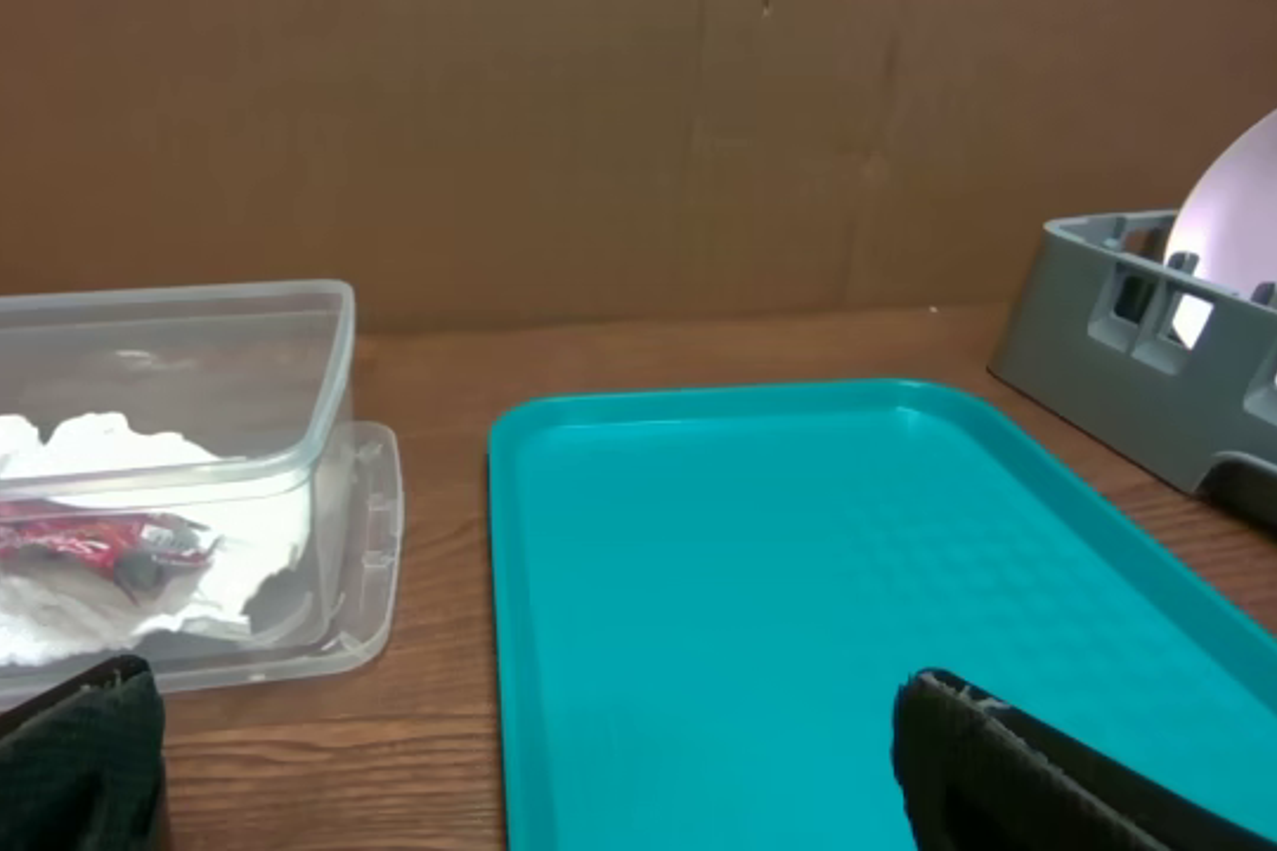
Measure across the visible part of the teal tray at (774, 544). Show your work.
Real span: about 30.2 cm
Edges: (498, 624), (1231, 607)
Apparent span = sqrt((1231 - 498)^2 + (624 - 607)^2) = 733 px
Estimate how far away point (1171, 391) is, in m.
0.413
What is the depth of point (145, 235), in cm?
57.3
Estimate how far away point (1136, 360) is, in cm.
43.2
